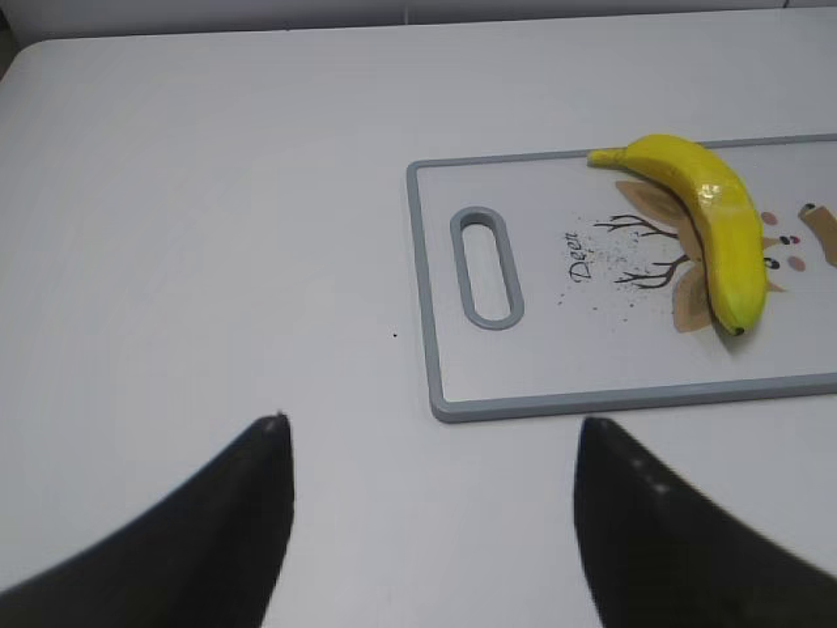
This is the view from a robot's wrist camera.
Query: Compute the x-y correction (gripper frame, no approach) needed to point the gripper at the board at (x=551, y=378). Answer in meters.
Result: 0.073m right and 0.109m down
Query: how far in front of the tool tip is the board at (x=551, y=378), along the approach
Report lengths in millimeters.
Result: Approximately 242mm
